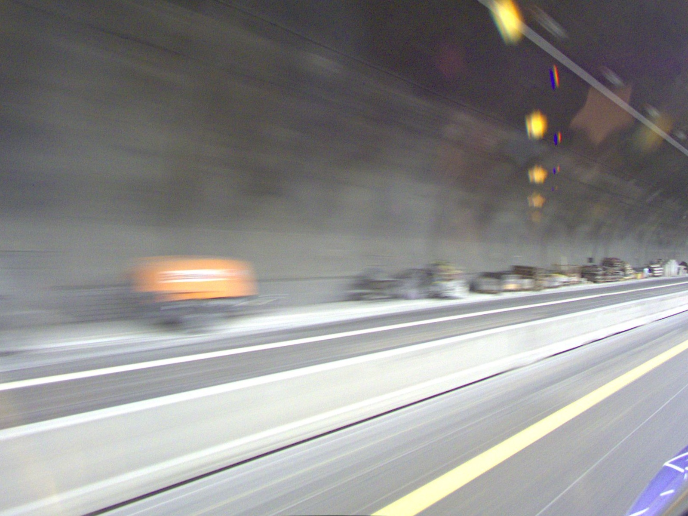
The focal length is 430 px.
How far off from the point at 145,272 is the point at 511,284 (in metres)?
14.5

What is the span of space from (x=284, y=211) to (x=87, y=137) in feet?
16.6

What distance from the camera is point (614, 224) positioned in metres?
29.1

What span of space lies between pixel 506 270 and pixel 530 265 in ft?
3.96

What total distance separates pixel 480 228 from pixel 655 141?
34.2 ft

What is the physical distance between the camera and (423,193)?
51.0 feet

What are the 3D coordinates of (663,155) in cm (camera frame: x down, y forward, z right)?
(-554, 2412, 1780)

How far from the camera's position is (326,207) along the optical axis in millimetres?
12920

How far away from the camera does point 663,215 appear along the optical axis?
34.8 metres

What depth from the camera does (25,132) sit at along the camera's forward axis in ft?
25.5

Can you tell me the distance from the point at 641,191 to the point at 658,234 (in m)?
12.3

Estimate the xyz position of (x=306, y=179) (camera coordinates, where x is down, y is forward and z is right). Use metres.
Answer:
(-2.15, 12.11, -1.06)

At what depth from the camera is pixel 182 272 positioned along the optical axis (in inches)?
308

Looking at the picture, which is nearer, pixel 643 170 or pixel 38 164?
pixel 38 164

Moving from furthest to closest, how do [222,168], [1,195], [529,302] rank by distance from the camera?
[529,302], [222,168], [1,195]

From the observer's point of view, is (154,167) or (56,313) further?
(154,167)

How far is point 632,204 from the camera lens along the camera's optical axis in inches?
1137

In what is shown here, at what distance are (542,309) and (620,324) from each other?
360 cm

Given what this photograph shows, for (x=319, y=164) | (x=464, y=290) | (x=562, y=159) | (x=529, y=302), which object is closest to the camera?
(x=319, y=164)

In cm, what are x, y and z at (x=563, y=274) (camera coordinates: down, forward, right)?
(77, 2156, 1097)

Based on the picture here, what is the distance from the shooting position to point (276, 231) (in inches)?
469

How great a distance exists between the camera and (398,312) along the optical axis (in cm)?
1139

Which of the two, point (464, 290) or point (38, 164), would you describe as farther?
point (464, 290)
